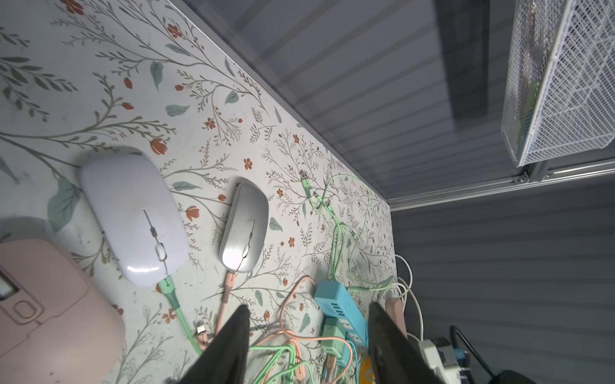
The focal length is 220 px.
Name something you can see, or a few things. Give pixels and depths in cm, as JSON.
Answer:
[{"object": "white mouse", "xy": [133, 216], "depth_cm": 17.9}, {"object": "silver mouse", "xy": [244, 225], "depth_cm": 26.8}]

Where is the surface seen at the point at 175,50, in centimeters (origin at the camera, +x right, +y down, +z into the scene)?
(-16.1, -16.1, 26.2)

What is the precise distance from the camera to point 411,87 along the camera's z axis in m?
0.423

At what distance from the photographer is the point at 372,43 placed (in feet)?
1.151

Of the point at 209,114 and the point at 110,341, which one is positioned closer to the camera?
the point at 110,341

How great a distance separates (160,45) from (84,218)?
0.638 feet

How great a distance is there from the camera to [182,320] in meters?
0.213

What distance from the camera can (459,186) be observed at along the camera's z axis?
2.614 feet

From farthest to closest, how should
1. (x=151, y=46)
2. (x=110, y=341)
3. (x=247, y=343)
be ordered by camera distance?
(x=151, y=46), (x=110, y=341), (x=247, y=343)

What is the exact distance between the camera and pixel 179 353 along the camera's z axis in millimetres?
207

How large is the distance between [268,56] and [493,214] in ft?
2.767

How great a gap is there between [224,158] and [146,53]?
0.131 m

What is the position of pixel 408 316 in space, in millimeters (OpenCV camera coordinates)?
(367, 427, 782)

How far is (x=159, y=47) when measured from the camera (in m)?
0.249

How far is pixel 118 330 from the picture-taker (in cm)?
16.6

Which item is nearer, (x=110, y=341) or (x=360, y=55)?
(x=110, y=341)

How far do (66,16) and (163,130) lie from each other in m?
0.107

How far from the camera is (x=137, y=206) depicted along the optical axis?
183mm
